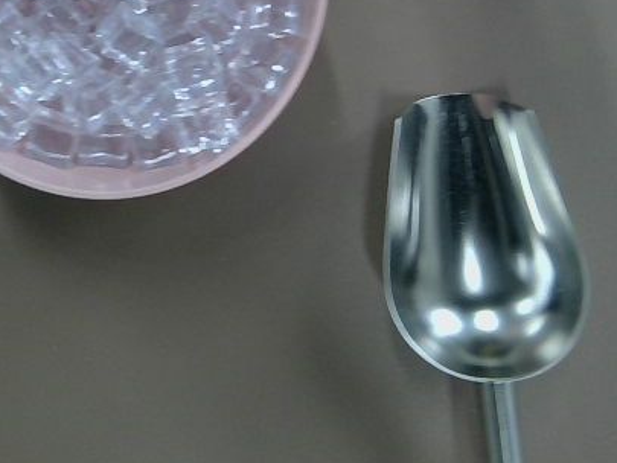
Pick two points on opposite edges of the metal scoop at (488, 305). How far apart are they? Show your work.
Physical span ≈ 9.8 cm
Opposite edges: (389, 305), (585, 305)
Span in the image = 585 − 389 = 196 px
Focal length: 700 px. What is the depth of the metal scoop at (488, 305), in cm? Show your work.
Depth = focal length × physical span / span in the image = 700 × 9.8 / 196 = 35.0 cm
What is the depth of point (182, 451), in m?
0.405
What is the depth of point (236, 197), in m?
0.398
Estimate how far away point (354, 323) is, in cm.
39.5
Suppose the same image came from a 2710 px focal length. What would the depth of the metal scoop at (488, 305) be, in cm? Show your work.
Depth = focal length × physical span / span in the image = 2710 × 9.8 / 196 = 135.5 cm
